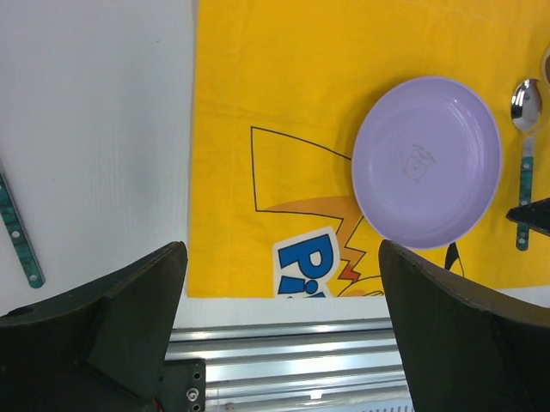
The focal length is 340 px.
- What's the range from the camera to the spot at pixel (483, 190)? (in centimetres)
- I'd say 41.4 centimetres.
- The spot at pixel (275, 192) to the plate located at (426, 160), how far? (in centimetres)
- About 19.2 centimetres.
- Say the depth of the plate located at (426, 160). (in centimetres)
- Depth: 40.8 centimetres.
